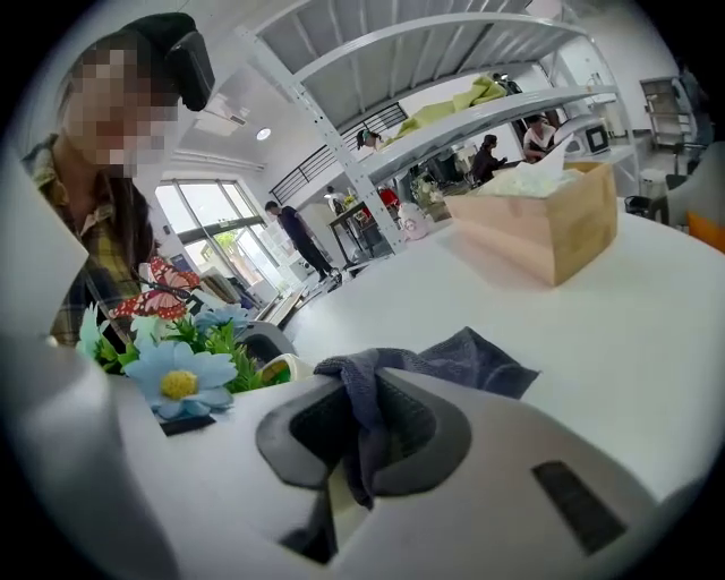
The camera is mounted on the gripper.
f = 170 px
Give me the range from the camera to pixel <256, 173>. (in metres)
The camera is 5.462 metres from pixel <256, 173>.

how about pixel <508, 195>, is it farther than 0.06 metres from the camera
Yes

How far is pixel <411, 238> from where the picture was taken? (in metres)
0.727 metres, roughly.

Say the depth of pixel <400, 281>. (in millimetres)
Around 311 millimetres.

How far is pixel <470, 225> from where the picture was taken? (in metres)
About 0.240 metres from the camera.

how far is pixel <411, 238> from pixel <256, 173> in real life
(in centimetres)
Somewhere around 793.8 centimetres.

